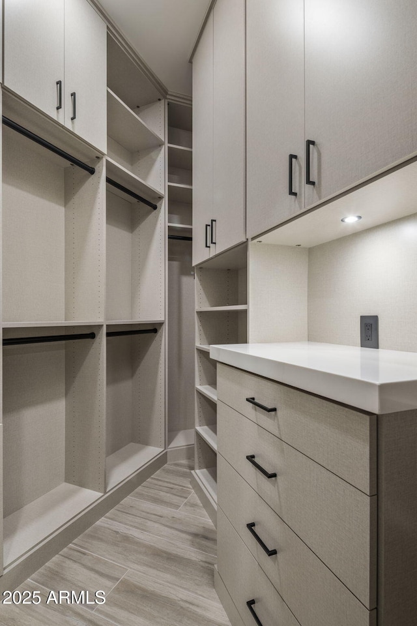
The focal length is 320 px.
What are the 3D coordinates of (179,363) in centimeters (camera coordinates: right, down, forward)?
(-25, 43, 278)

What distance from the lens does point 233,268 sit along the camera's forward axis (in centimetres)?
229

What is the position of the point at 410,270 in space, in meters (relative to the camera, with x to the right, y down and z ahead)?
(0.65, -0.14, 1.05)

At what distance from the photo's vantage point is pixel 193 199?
2.17 m

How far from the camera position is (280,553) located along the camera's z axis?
2.64 ft

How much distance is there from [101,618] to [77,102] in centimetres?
223

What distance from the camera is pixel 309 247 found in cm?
156

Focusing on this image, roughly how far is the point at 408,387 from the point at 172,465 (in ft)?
7.29

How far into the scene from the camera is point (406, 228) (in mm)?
1066

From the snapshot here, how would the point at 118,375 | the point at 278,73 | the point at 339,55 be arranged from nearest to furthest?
the point at 339,55, the point at 278,73, the point at 118,375

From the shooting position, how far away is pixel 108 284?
2.31 metres

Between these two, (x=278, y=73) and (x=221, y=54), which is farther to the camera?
(x=221, y=54)

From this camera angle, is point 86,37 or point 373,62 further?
point 86,37

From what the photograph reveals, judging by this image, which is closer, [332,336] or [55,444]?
[332,336]

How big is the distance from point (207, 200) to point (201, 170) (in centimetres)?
25

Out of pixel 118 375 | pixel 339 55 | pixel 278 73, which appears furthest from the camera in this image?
pixel 118 375

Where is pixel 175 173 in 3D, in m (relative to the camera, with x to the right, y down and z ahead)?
(-0.29, -1.22, 2.82)

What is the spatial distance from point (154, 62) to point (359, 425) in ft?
8.12

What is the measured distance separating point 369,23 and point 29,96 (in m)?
1.30

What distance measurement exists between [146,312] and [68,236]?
2.56ft

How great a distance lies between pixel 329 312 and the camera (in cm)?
142

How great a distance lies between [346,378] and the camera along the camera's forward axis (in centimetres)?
58

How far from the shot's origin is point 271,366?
836 millimetres
